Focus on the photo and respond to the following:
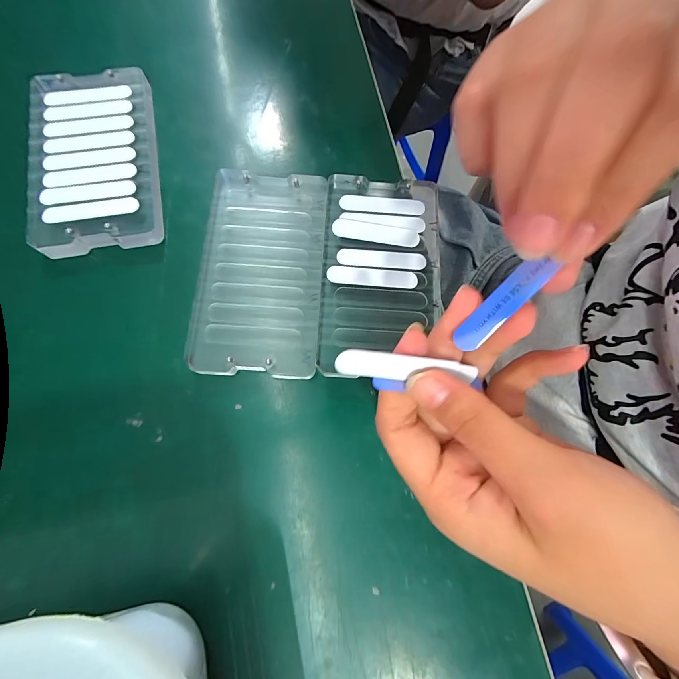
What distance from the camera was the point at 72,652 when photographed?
76mm

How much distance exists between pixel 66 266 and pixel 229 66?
177mm

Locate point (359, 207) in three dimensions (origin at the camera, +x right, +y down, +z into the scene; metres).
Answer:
(0.012, -0.080, 0.194)

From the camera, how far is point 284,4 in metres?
0.245

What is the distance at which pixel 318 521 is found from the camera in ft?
0.530

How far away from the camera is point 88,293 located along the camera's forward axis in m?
0.181

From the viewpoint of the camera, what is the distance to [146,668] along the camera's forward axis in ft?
0.255

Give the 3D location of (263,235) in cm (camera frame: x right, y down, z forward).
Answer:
(-4.4, -6.1, 18.6)

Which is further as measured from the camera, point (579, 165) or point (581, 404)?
point (581, 404)

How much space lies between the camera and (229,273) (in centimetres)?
17.9

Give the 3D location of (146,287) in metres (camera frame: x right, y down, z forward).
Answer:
(-0.112, -0.030, 0.185)

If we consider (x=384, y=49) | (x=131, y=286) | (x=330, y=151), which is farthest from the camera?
(x=384, y=49)

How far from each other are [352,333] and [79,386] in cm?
14.8

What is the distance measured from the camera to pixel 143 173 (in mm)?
193

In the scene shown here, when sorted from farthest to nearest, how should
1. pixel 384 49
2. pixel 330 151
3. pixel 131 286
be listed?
pixel 384 49, pixel 330 151, pixel 131 286

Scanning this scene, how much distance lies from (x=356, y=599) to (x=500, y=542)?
8.9cm

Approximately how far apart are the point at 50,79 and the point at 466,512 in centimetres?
33.0

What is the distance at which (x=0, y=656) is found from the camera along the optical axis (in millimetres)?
75

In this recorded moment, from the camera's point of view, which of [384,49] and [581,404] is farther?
[384,49]

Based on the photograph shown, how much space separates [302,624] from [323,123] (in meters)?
0.295

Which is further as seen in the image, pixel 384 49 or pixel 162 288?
pixel 384 49

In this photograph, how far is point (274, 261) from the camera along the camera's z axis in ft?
0.601

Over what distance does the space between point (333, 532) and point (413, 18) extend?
0.586 metres
